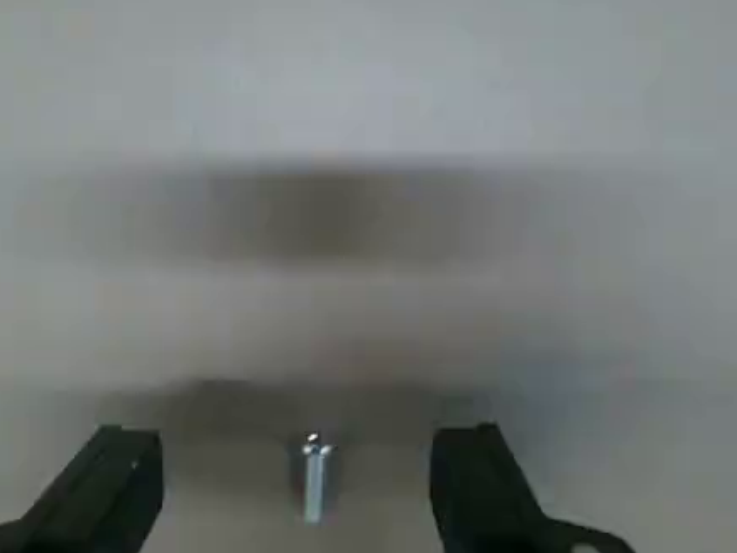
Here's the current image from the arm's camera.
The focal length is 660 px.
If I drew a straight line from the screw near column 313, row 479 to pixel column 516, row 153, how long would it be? 12.1 cm
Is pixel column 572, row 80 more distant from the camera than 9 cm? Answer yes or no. yes
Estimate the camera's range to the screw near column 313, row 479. It's roughly 21.4 cm from the lens.
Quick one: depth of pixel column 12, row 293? I'd say 20.0 cm.
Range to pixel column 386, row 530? Roughly 21.7 cm from the viewpoint.
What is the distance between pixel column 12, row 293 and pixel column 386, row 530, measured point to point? Roughly 14.1 cm in a straight line.
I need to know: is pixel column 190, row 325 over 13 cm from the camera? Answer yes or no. yes
